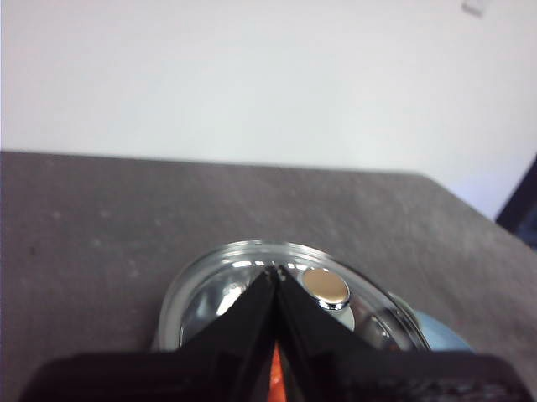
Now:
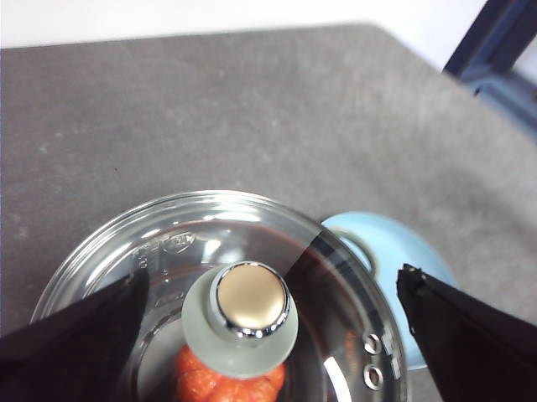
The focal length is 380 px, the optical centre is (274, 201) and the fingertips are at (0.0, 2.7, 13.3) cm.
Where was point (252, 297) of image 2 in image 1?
[325, 287]
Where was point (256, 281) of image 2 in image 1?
[327, 279]
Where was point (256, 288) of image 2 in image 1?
[327, 283]
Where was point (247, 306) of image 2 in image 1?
[323, 291]
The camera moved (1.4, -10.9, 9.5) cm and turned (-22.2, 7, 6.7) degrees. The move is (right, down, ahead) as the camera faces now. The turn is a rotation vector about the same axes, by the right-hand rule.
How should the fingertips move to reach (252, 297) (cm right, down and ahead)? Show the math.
In image 1: (325, 287)
Lens distortion: small
With the camera's turn undone = (325, 287) rotated by (22.2, -7, -6.7) degrees = (278, 134)
Shift in y = 134 - 297 = -163 px
Pixels from centre = 134 - 201 = -67 px
Depth = (focal length * move down - pixels from centre * move ahead) / shift = (380 * (-10.9) - (-67) * 9.5) / (-163) = (-4142 - (-636.5)) / (-163) = -3505.5 / (-163) = 21.5 cm
Right of the camera = (x - centre x) * depth / focal length = (252 - 274) * 21.5 / 380 = -1.2 cm
Down from the camera = (y - centre y) * depth / focal length = (297 - 201) * 21.5 / 380 = 5.4 cm
From the fingertips = (right, down, depth) - fingertips = (-1.2, 5.4, 21.5) - (0.0, 2.7, 13.3) = (-1.2, 2.7, 8.2) cm
Would closing now pinch that exact spot? no
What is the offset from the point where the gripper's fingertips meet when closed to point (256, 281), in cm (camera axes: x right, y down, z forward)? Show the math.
In image 1: (327, 279)
Lens distortion: small
With the camera's turn undone = (327, 279) rotated by (22.2, -7, -6.7) degrees = (280, 126)
Shift in y = 126 - 281 = -155 px
Pixels from centre = 126 - 201 = -75 px
Depth = (focal length * move down - pixels from centre * move ahead) / shift = (380 * (-10.9) - (-75) * 9.5) / (-155) = (-4142 - (-712.5)) / (-155) = -3429.5 / (-155) = 22.1 cm
Right of the camera = (x - centre x) * depth / focal length = (256 - 274) * 22.1 / 380 = -1.0 cm
Down from the camera = (y - centre y) * depth / focal length = (281 - 201) * 22.1 / 380 = 4.7 cm
From the fingertips = (right, down, depth) - fingertips = (-1.0, 4.7, 22.1) - (0.0, 2.7, 13.3) = (-1.0, 2.0, 8.8) cm
Would closing now pinch that exact spot? no
